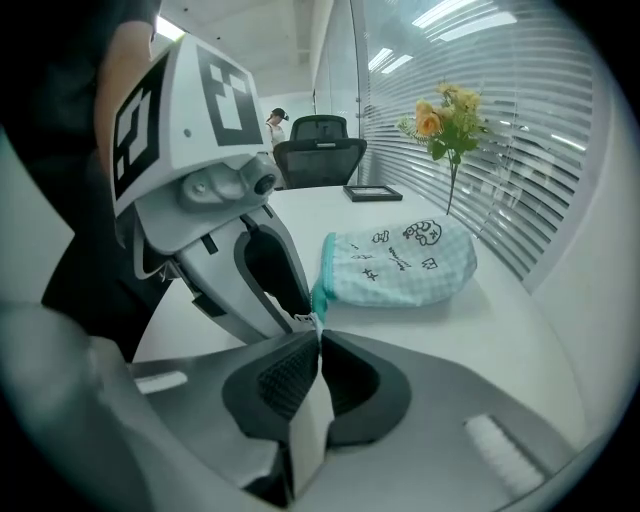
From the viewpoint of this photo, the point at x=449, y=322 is 133 mm away.
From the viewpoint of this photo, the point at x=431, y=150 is 220 mm away.
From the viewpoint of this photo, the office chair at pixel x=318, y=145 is 700 mm away.
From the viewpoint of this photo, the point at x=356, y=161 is 866 mm away.
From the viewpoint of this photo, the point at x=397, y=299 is 141 mm away.
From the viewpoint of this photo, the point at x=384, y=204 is 395 mm away.
